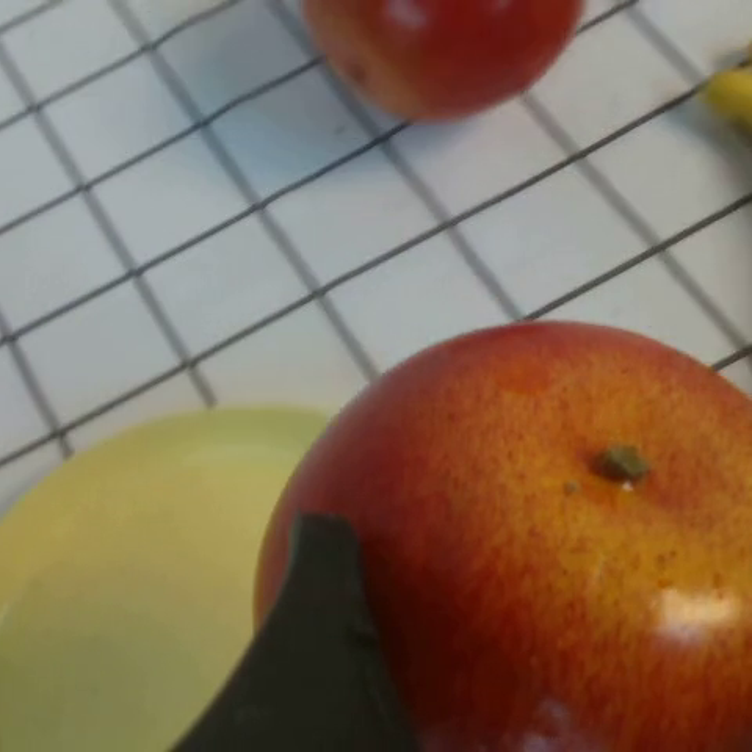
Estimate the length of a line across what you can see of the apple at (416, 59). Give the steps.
Physical size ≈ 6.5 cm
Edge pixels: (329, 59), (553, 59)
Apparent size = 553 - 329 = 224 px
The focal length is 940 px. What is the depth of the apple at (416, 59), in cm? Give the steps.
Distance = focal length · physical size / apparent size = 940 · 6.5 / 224 = 27.3 cm
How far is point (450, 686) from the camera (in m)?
0.096
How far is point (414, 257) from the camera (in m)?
0.301
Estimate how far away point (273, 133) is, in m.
0.325
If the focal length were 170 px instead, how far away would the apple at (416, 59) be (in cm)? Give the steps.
Distance = focal length · physical size / apparent size = 170 · 6.5 / 224 = 4.9 cm
